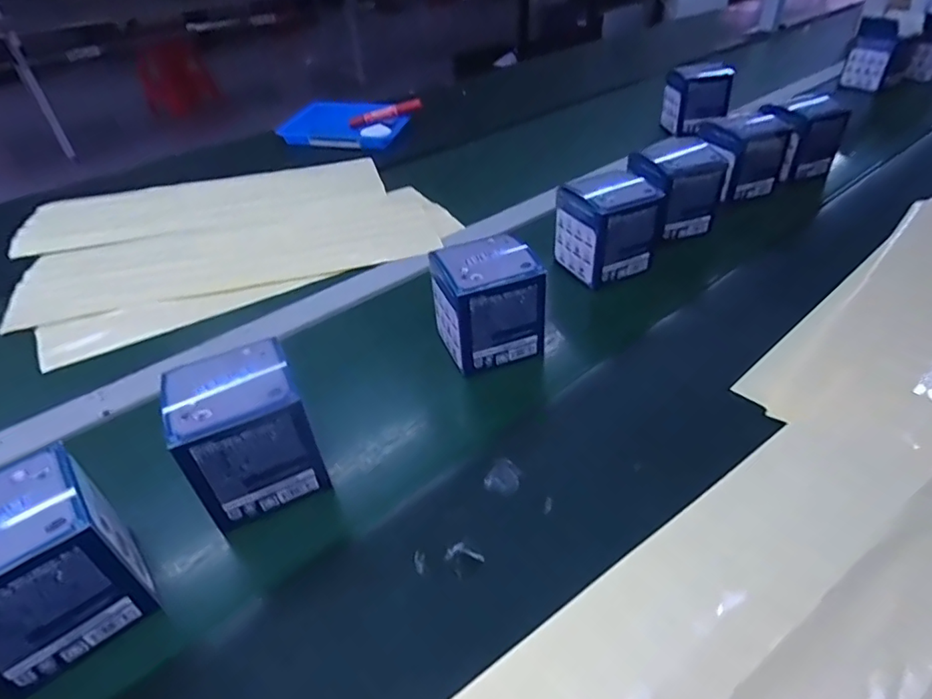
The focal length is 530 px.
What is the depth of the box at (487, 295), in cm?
49.0
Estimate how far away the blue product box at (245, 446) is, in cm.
37.8
